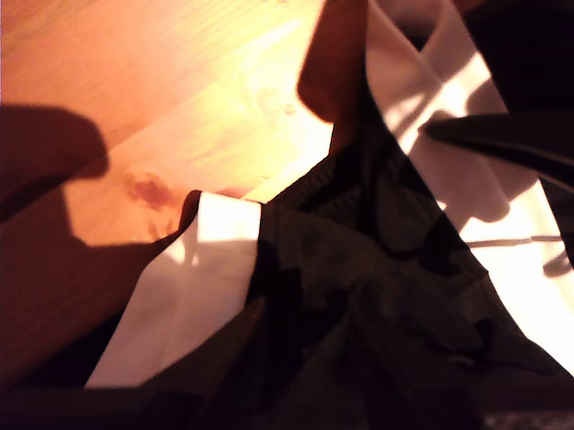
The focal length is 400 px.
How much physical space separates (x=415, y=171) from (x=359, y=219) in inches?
1.27

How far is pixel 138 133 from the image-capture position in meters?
0.168

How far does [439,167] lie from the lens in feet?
0.553

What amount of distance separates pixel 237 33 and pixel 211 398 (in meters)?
0.144

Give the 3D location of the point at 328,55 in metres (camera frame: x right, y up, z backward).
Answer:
(0.014, 0.074, -0.179)

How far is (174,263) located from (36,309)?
0.068m

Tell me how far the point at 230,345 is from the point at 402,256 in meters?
0.108

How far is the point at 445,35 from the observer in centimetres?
14.8

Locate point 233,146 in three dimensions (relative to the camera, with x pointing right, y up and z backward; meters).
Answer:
(-0.028, 0.034, -0.178)

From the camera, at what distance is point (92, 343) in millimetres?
182

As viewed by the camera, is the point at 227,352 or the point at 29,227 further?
the point at 29,227

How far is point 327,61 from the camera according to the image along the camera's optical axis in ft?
0.588

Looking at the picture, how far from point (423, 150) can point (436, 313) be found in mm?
71

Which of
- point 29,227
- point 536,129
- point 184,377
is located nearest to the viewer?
point 184,377

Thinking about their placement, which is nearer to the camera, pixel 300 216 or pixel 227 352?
pixel 227 352

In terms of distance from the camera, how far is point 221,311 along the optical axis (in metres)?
0.157

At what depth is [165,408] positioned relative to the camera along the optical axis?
60 millimetres

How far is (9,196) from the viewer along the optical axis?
162 mm

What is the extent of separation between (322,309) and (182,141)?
0.305 feet

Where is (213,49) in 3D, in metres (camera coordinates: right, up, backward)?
(-0.034, 0.071, -0.168)

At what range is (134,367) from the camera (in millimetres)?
157

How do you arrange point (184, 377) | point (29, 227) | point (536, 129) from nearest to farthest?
point (184, 377), point (536, 129), point (29, 227)

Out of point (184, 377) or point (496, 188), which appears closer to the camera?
point (184, 377)
